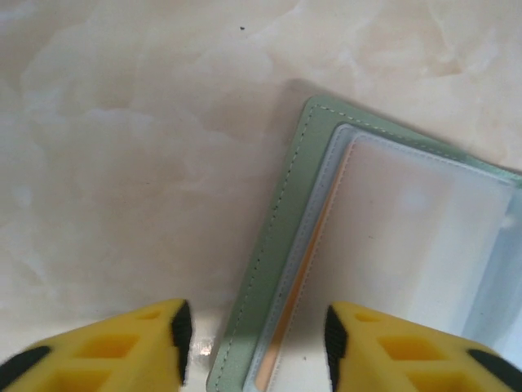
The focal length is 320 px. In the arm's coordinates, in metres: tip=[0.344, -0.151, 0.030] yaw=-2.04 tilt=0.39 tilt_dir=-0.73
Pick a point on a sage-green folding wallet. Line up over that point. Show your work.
Sage-green folding wallet: pixel (352, 159)
Spot straight below the gripper: (253, 294)
Offset right in the image: about 0.033 m
Offset up in the image: about 0.046 m
Image right, in the arm's axes = (cos(yaw), sin(yaw)) = (cos(-2.04), sin(-2.04)) = (-0.452, -0.892)
Image up, in the arm's axes = (-sin(yaw), cos(yaw)) = (0.892, -0.452)
Move = offset right * image right + offset up * image up = 0.033 * (-0.452, -0.892) + 0.046 * (0.892, -0.452) = (0.026, -0.050) m
New position = tip + move = (0.344, -0.151) + (0.026, -0.050) = (0.370, -0.201) m
Distance to move = sqrt(0.026^2 + (-0.050)^2) = 0.056 m
Already lined up (within 0.02 m)? 0.056 >= 0.02, so no
